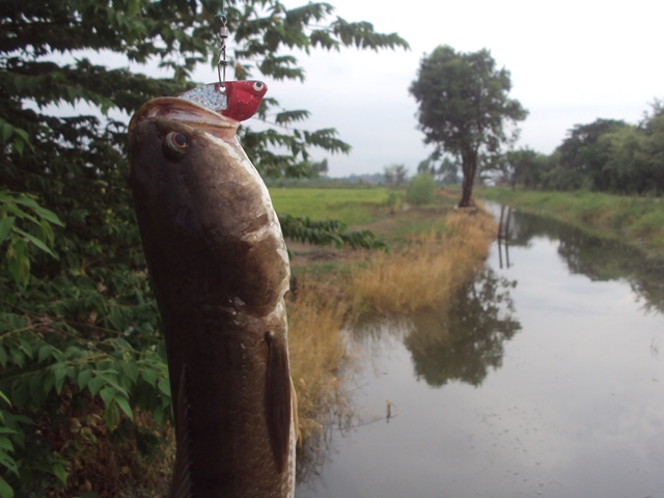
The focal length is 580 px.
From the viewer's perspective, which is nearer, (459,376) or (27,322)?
(27,322)

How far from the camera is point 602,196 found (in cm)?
3195

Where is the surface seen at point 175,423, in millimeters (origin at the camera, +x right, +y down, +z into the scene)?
(-375, 420, 1387)

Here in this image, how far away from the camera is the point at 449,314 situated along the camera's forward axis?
11.0m

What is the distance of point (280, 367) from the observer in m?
1.40

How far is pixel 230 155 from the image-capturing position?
4.49 feet

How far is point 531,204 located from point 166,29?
46932mm

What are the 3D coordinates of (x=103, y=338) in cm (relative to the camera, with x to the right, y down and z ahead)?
(-119, 47, 301)

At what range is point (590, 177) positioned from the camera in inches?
1512

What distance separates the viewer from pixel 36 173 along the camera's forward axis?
358cm

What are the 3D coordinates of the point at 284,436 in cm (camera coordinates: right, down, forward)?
(-12, 47, 143)

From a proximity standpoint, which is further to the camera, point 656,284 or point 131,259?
point 656,284

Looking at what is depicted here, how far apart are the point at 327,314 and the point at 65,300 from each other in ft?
17.0

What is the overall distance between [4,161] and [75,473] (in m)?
2.14

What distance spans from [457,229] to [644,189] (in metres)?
13.3

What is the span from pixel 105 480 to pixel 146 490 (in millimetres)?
322

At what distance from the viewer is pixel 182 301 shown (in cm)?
136

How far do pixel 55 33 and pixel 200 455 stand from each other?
10.9ft

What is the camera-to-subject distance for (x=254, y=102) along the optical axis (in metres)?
1.37

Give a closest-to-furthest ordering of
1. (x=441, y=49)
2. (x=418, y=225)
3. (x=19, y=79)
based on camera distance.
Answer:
(x=19, y=79), (x=418, y=225), (x=441, y=49)

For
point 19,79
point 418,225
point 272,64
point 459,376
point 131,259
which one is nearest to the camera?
point 19,79

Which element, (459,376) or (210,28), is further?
(459,376)

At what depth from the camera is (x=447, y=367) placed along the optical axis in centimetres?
857
